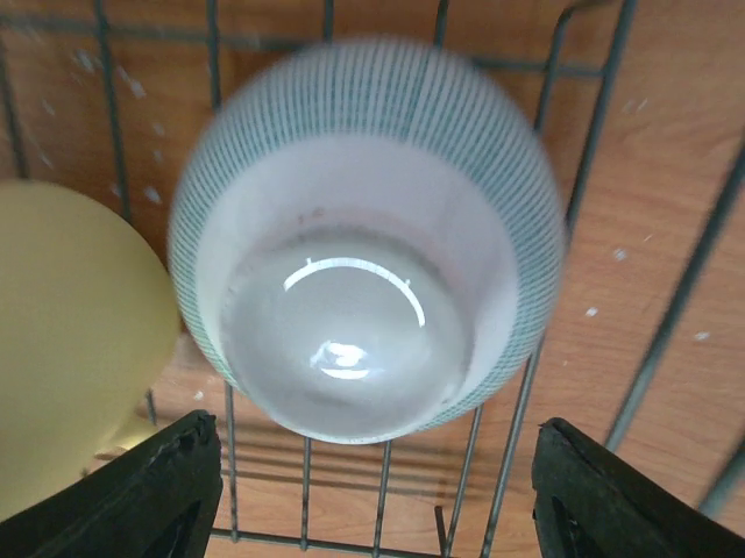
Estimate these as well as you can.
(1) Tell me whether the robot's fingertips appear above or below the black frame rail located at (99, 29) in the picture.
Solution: In the picture, the robot's fingertips are below the black frame rail located at (99, 29).
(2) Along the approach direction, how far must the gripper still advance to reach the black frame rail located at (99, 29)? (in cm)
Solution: The black frame rail located at (99, 29): 8.0cm.
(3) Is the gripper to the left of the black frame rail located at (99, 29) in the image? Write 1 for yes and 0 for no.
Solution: 0
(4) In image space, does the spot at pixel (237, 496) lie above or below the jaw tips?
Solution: In the photo, the spot at pixel (237, 496) is below the jaw tips.
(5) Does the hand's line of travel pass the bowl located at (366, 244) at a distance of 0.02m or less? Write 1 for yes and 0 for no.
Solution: 0
